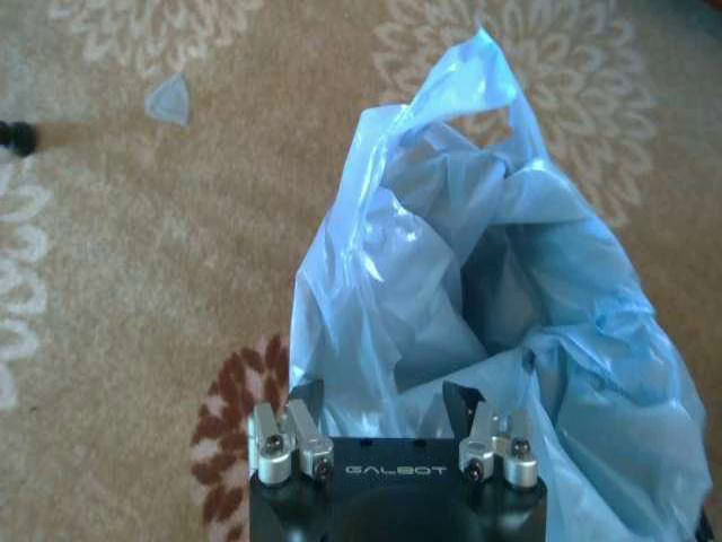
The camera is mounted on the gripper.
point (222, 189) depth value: 47.9 centimeters.
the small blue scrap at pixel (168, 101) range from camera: 49.3 centimeters.
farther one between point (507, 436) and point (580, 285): Point (580, 285).
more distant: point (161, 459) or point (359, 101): Point (359, 101).
